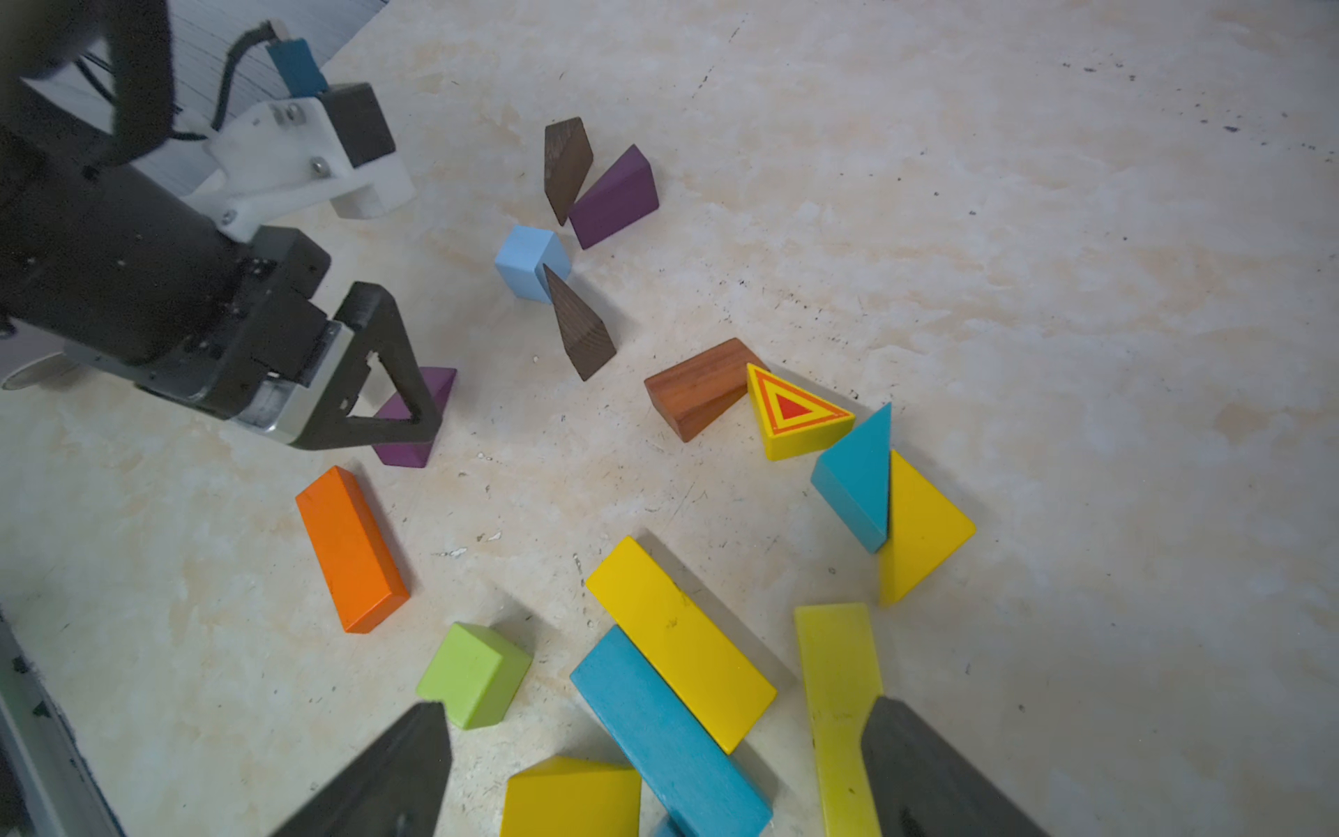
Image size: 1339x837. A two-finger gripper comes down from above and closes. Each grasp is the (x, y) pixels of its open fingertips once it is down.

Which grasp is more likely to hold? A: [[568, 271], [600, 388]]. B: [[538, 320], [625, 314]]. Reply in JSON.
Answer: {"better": "B", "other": "blocked"}

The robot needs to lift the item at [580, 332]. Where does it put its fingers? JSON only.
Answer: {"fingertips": [[552, 338], [620, 315]]}

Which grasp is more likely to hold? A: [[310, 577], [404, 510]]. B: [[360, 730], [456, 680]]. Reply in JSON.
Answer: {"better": "A", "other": "misses"}

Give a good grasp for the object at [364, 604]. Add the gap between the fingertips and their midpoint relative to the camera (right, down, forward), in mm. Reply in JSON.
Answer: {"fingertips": [[319, 578], [395, 515]], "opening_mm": 50, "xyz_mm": [-165, 52, 255]}

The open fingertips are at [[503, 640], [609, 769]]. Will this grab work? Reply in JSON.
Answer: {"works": false, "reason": "finger_hits_object"}

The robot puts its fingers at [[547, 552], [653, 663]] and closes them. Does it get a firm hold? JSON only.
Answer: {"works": false, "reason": "misses"}

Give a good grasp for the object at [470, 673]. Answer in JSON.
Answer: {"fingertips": [[451, 607], [545, 723]]}

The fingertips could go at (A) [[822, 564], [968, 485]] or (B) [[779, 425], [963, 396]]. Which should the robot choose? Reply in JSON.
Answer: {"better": "A", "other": "slips"}

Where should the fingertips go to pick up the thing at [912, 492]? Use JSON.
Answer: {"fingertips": [[822, 538], [937, 481]]}

